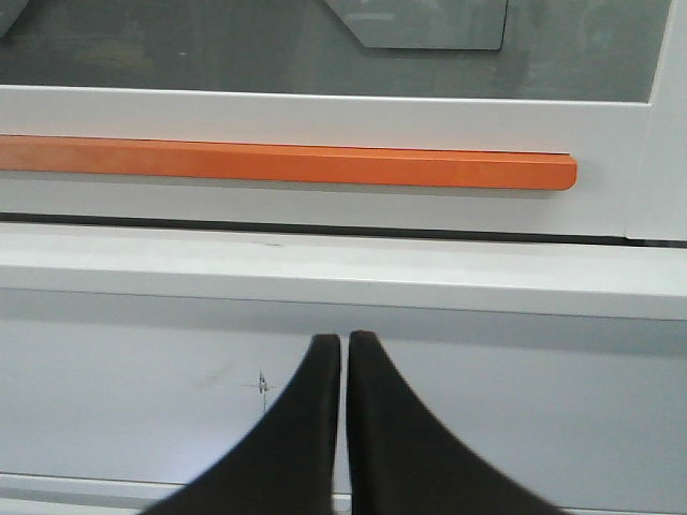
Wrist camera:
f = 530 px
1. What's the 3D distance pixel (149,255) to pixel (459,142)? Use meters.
About 0.248 meters, straight-line.
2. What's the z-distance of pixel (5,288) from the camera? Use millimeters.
It's roughly 404 millimeters from the lens.
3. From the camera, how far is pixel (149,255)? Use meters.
Its depth is about 0.393 meters.
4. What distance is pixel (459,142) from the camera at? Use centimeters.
Its depth is about 40.4 centimeters.
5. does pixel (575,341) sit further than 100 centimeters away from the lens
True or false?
False
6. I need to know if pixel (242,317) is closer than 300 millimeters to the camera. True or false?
False
